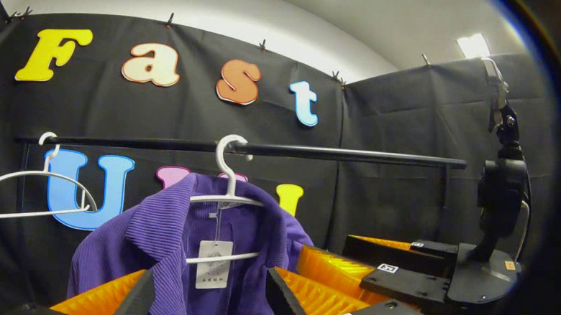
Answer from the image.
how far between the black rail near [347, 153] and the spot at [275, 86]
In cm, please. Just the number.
87.2
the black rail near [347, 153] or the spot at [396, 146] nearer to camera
black rail near [347, 153]
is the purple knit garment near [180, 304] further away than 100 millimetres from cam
yes
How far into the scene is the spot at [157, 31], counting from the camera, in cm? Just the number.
78.8
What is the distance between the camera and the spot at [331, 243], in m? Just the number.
1.146
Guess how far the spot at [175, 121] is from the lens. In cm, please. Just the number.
76.7
